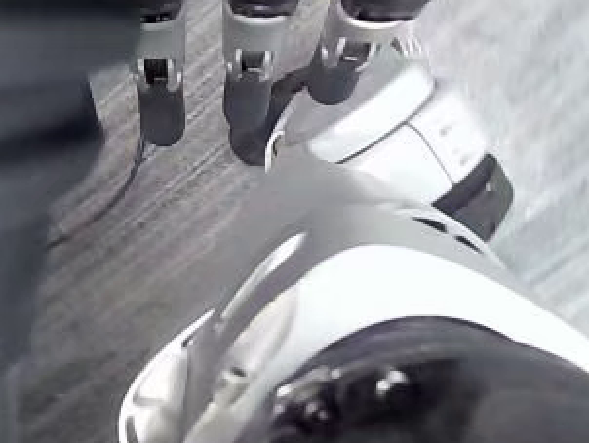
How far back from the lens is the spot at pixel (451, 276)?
209 mm
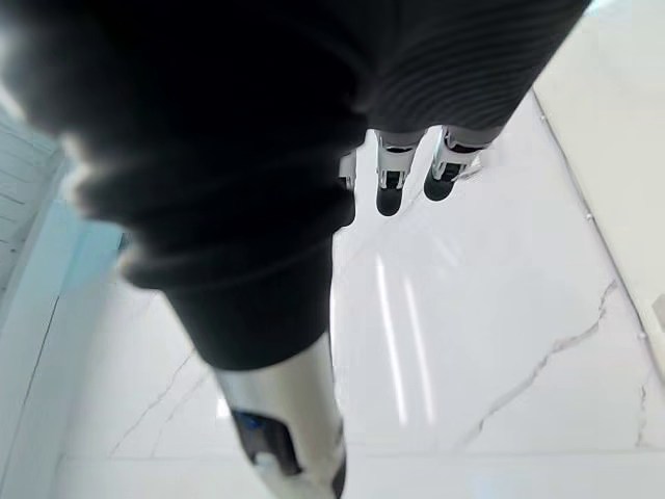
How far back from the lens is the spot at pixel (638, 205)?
521 mm
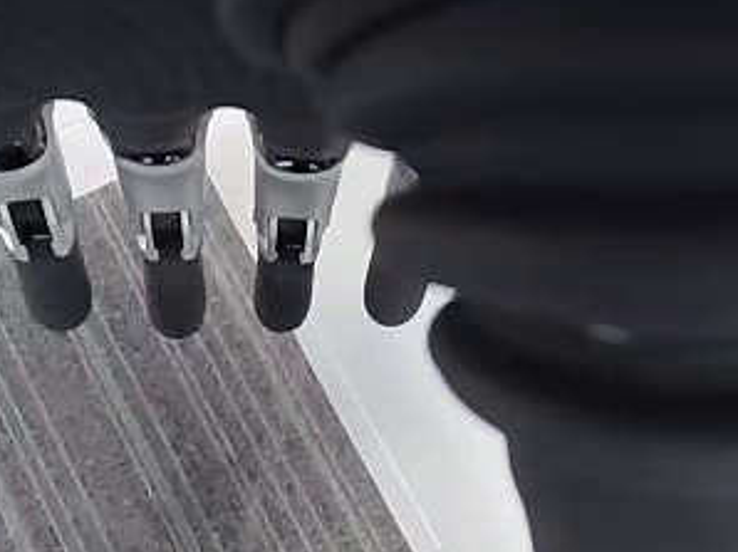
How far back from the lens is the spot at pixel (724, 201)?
51 mm
